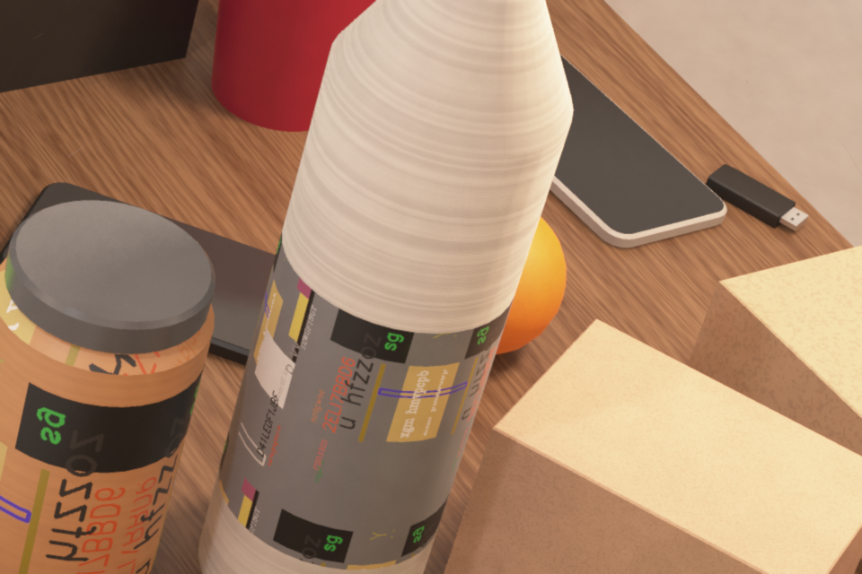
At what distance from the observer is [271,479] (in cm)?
110.4

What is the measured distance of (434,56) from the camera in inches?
39.48

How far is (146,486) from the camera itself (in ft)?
3.582

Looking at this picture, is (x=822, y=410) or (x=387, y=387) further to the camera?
(x=822, y=410)

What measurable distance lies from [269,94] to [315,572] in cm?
34.8

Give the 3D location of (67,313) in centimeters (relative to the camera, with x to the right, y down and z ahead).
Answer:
(-12.7, 0.9, 103.8)

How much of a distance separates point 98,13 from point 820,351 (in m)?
0.376

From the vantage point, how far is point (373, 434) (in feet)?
3.539

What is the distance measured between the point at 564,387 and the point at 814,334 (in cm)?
17.3

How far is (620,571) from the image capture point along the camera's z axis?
112.8cm

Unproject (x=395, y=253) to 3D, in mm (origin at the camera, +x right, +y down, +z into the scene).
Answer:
(-12, -12, 1032)

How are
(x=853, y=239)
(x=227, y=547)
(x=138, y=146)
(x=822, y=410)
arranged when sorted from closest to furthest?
(x=227, y=547) < (x=822, y=410) < (x=138, y=146) < (x=853, y=239)

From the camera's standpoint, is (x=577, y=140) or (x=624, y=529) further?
(x=577, y=140)

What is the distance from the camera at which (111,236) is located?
3.534ft

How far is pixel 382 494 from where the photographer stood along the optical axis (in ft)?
3.601

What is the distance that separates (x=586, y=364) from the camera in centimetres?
117.3

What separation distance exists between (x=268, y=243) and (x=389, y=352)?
29.5cm
